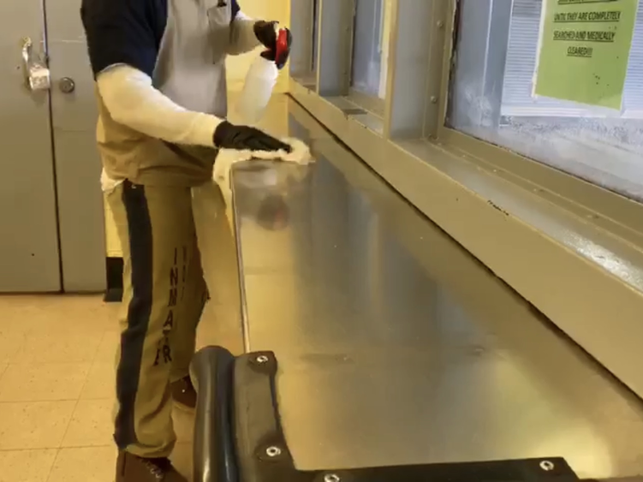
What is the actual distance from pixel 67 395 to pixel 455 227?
1.80 metres

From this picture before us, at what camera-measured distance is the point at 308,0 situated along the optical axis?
10.1ft

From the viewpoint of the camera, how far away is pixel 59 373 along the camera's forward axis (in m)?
2.62

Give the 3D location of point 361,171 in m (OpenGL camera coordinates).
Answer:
(0.08, 0.14, -1.60)

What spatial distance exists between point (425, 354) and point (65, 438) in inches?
70.6

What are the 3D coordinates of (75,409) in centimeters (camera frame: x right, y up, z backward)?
(-75, -52, -238)

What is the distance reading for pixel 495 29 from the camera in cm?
132

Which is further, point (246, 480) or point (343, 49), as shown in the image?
point (343, 49)

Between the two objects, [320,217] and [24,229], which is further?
[24,229]

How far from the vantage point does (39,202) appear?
10.6 ft

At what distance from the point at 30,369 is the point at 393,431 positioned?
236 cm

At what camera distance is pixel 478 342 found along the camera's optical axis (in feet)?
2.37

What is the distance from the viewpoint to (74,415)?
2346 millimetres

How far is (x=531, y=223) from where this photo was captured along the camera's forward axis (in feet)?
2.69

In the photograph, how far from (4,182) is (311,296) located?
8.87 feet

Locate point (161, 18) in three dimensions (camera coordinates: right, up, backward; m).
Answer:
(-0.33, 0.45, -1.58)

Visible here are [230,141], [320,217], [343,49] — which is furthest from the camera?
[343,49]

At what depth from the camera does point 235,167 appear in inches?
64.4

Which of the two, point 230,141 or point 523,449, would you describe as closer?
point 523,449

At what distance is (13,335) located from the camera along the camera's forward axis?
2927 millimetres

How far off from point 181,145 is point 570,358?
1290 millimetres

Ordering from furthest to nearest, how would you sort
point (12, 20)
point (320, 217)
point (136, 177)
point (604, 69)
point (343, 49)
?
point (12, 20) → point (343, 49) → point (136, 177) → point (320, 217) → point (604, 69)

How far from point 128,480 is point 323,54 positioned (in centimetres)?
140
